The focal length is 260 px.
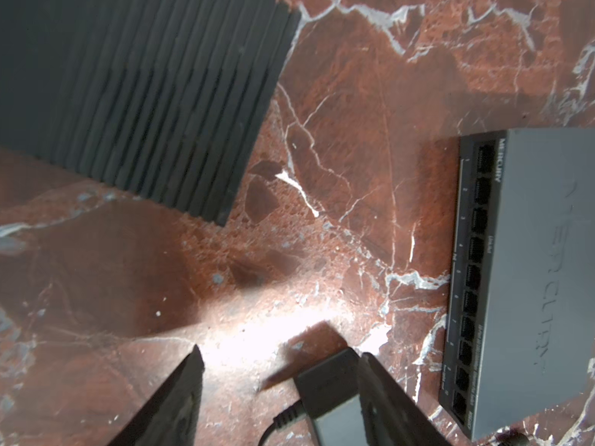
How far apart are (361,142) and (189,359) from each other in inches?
4.35

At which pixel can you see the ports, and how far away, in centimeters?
[477, 256], 14.4 centimeters

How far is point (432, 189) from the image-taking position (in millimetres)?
143

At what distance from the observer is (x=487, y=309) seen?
138 mm

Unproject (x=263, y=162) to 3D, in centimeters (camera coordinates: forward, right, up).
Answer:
(10.8, -1.5, 2.4)

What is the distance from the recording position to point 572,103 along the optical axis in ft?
0.563

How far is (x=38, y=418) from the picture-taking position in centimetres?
9.3

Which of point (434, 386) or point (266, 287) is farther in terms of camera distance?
point (434, 386)

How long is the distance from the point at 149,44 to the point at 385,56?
100 millimetres

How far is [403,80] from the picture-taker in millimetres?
125

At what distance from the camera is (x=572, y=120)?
0.174m

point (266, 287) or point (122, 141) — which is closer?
point (122, 141)

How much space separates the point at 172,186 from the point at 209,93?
0.027 meters

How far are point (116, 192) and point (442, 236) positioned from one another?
162 mm

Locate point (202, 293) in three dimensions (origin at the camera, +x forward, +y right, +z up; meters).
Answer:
(0.108, -0.041, -0.028)

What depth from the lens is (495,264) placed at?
0.133 m

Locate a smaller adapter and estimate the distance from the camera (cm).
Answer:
(330,385), 12.0 cm

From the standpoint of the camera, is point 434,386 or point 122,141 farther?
point 434,386

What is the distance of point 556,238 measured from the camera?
147mm
